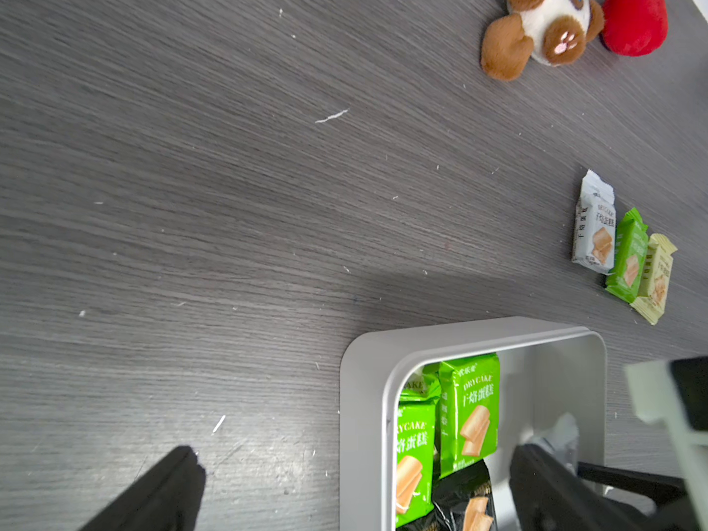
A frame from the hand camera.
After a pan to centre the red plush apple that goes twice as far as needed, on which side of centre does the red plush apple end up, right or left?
left
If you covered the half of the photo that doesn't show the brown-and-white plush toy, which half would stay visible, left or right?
right
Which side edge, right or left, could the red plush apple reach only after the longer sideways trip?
left
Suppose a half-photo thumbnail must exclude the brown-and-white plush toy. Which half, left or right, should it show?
left
